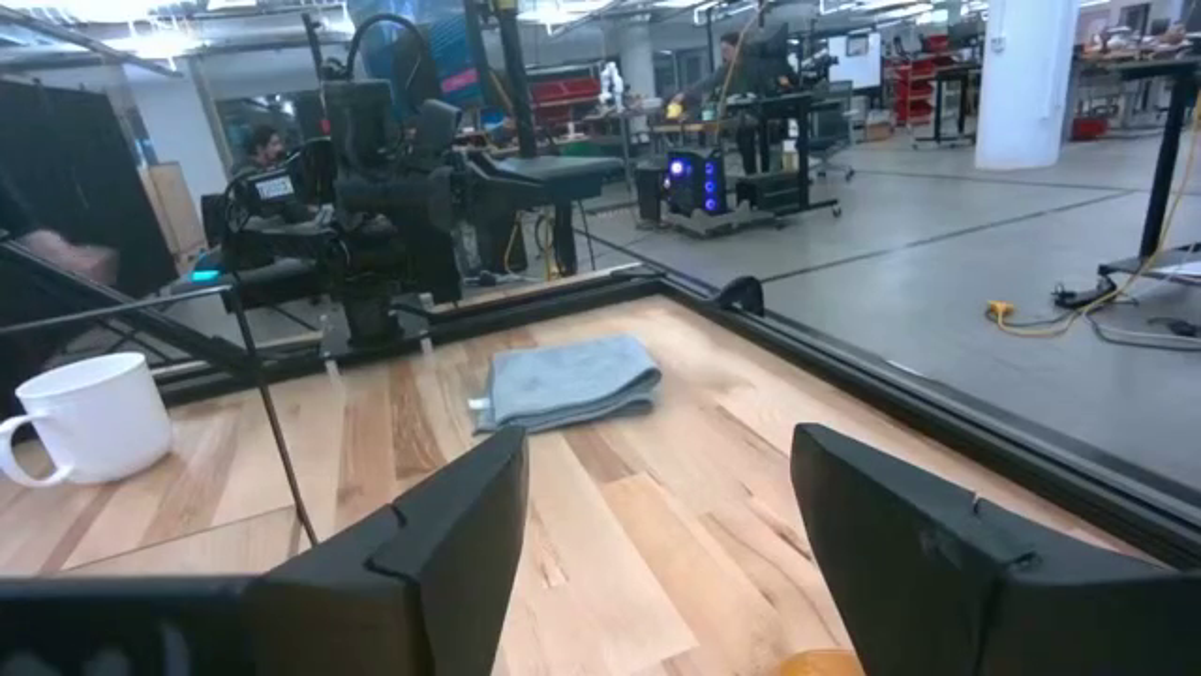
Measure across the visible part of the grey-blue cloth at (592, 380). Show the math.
True size ≈ 16.5 cm
Opposite edges: (483, 397), (660, 370)
Size in pixels = √((660 − 483)² + (397 − 370)²) = 179 px
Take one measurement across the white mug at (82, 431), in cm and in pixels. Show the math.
True size ≈ 10.7 cm
Opposite edges: (69, 365), (93, 482)
Size in pixels = √((93 − 69)² + (482 − 365)²) = 119 px
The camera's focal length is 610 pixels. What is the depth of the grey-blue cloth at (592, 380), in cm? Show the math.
Depth = focal length × true size / size in pixels = 610 × 16.5 / 179 = 56.2 cm
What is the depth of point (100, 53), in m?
4.009
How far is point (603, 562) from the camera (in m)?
0.353
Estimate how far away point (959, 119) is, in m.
5.417
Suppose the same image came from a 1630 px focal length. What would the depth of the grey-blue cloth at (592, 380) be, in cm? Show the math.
Depth = focal length × true size / size in pixels = 1630 × 16.5 / 179 = 150.3 cm
